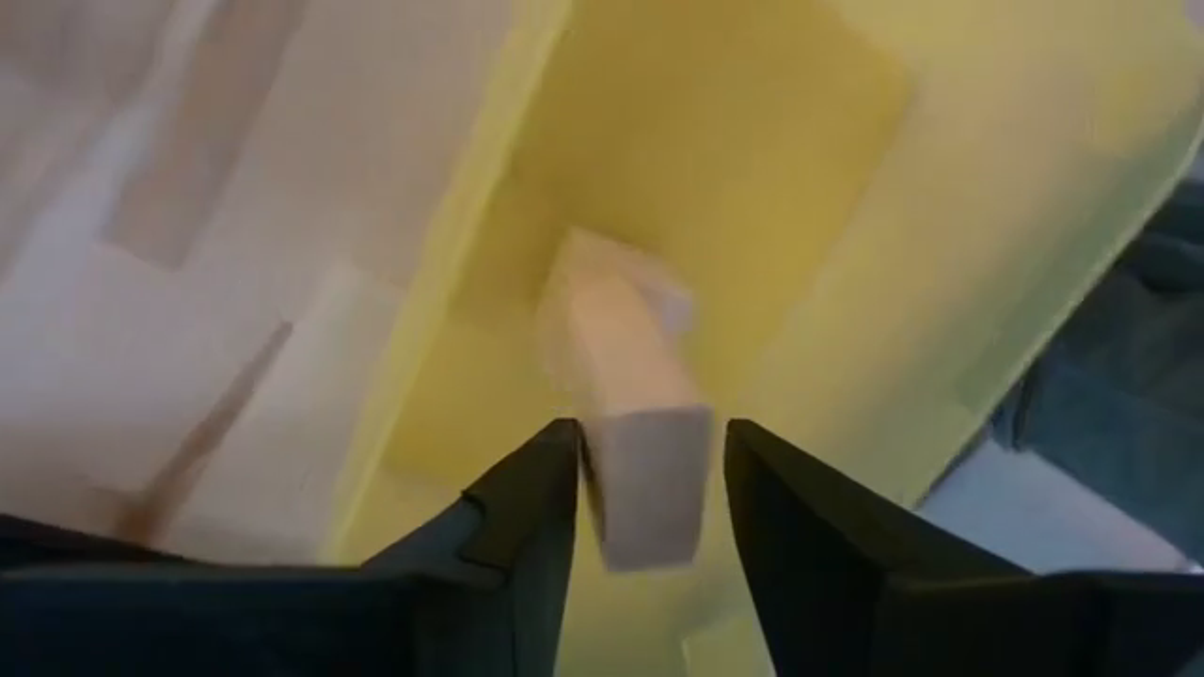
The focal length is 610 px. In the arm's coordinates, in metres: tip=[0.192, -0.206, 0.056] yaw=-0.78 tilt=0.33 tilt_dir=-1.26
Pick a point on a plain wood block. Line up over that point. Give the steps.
Plain wood block: at (631, 424)
Spot straight below the gripper: (565, 291)
Offset right in the picture ≈ -0.009 m (measured in the arm's xy plane; from this camera angle, the point appears right of the landing spot)
Offset up in the picture ≈ 0.015 m (measured in the arm's xy plane; from this camera angle, the point appears below the landing spot)
Picture right, in the arm's axes = (cos(yaw), sin(yaw)) = (cos(-0.78), sin(-0.78)) = (0.711, -0.703)
Picture up, in the arm's axes = (-sin(yaw), cos(yaw)) = (0.703, 0.711)
Move = offset right × picture right + offset up × picture up = -0.009 × (0.711, -0.703) + 0.015 × (0.703, 0.711) = (0.004, 0.017) m
Target = tip + move = (0.192, -0.206) + (0.004, 0.017) = (0.196, -0.189) m
Length of the move = √(0.004² + 0.017²) = 0.017 m
Lined up to begin with (within 0.02 m)? 0.017 < 0.02, so yes
